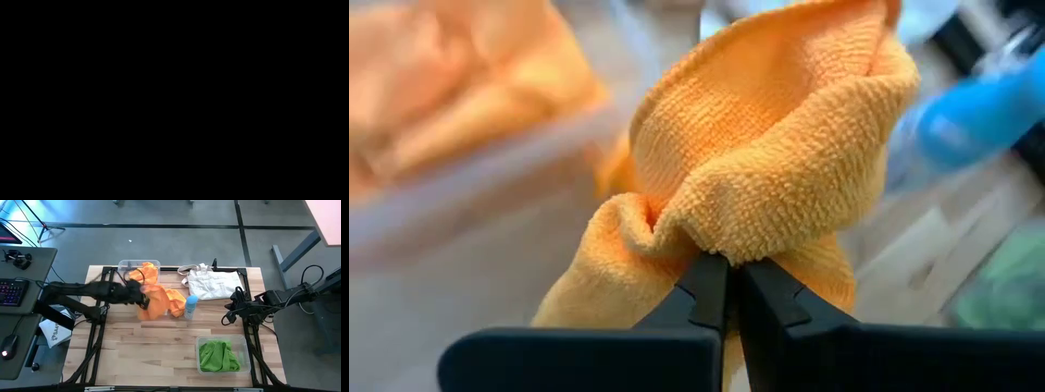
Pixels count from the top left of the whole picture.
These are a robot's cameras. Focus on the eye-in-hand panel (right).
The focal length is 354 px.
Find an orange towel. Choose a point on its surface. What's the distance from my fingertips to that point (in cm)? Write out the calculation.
Where the fingertips would meet: pixel (732, 260), depth ≈ 11.0 cm
Orange towel: pixel (724, 245), depth ≈ 9.3 cm
Ahead = object depth - fingertip depth = 9.3 - 11.0 = -1.7 cm
Right of the fingertips ≈ -0.3 cm
Down from the fingertips ≈ -0.7 cm
Straight-line distance = √(ahead² + right² + down²) = √((-1.7)² + (-0.3)² + (-0.7)²) = 1.9 cm
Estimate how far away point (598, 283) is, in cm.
11.1
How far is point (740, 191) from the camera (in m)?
0.09
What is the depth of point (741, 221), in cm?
9.1
